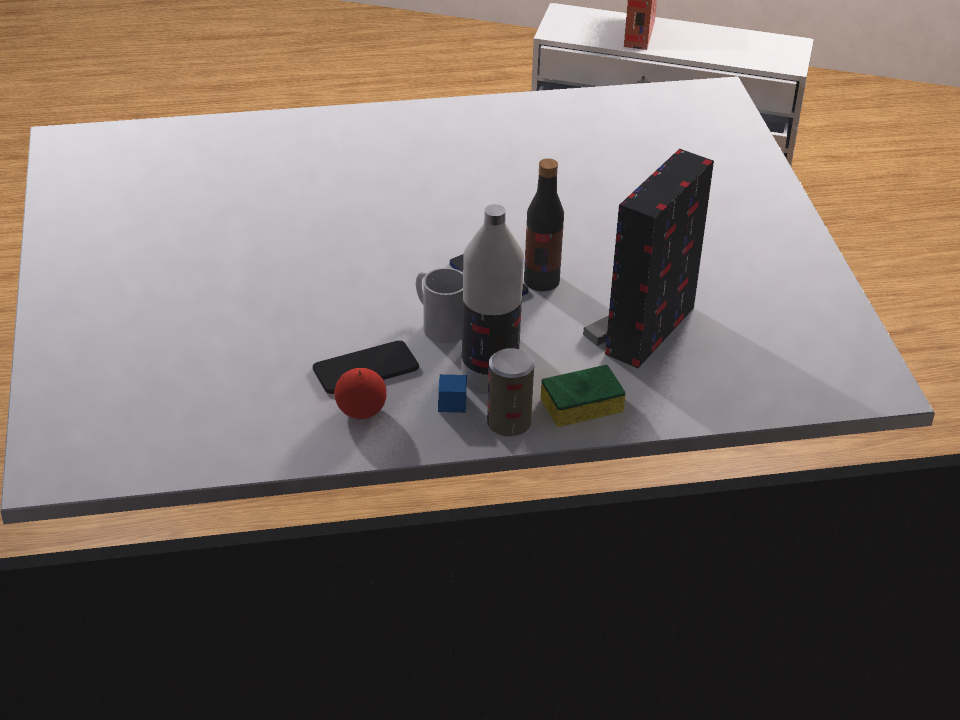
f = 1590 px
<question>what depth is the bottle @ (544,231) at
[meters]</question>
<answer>2.55 meters</answer>
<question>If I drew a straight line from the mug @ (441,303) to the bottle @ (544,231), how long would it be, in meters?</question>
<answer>0.22 meters</answer>
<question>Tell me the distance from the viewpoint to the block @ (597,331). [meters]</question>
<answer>2.53 meters</answer>
